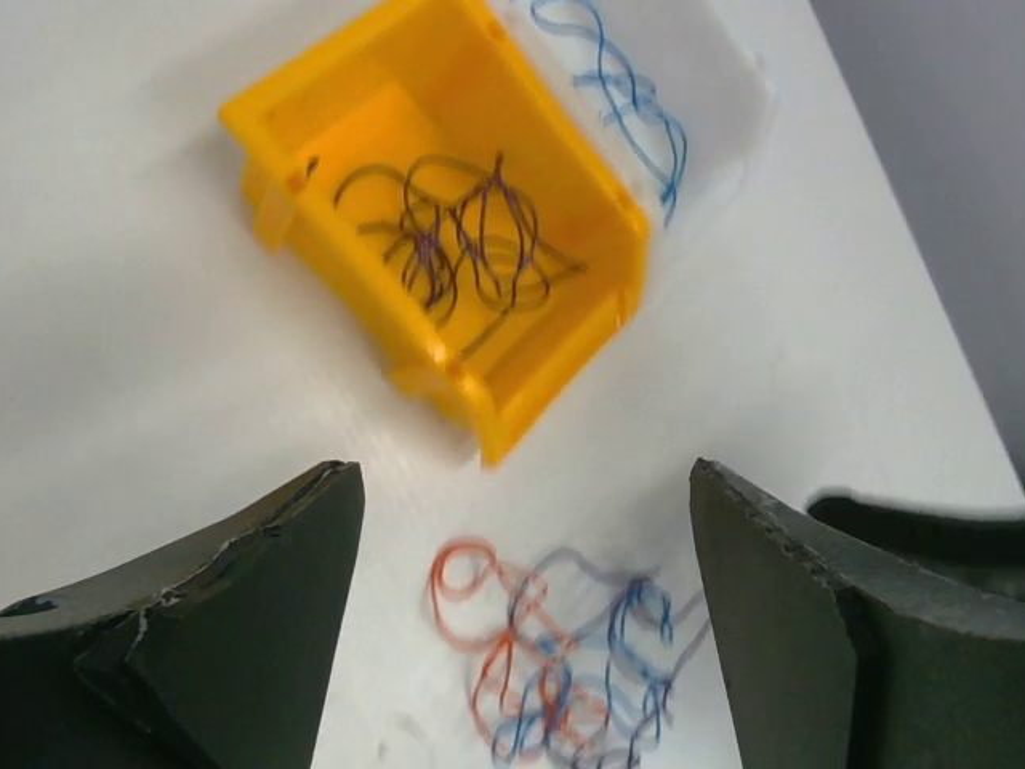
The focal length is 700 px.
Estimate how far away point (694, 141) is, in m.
0.422
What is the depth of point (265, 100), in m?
0.241
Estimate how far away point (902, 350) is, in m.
0.498
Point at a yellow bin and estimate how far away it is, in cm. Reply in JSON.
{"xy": [415, 100], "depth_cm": 33.8}
